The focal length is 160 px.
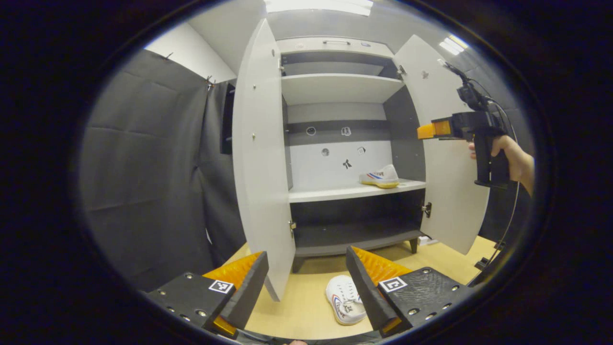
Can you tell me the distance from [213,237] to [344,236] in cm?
88.5

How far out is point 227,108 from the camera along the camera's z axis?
247 mm

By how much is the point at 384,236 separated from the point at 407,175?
0.956ft

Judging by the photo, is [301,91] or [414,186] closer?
[414,186]

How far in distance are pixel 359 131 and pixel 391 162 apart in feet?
0.743

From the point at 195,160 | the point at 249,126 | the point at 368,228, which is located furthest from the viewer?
the point at 195,160

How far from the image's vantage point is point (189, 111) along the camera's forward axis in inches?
30.60

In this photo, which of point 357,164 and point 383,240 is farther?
point 357,164

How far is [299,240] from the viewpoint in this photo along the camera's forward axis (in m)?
0.518

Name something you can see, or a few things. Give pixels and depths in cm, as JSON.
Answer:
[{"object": "shoe cabinet", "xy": [345, 192], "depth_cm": 45.2}]

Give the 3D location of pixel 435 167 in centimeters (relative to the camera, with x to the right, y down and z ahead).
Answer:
(40.8, -2.4, 35.8)

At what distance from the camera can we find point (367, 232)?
0.518m

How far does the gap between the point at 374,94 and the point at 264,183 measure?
649mm

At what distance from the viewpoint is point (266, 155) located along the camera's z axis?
290 millimetres

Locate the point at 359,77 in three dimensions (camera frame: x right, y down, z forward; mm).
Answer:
(198, -414, 442)

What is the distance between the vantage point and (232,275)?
0.291 feet

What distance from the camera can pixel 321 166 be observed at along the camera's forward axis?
0.702 meters

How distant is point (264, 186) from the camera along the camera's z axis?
0.271 m
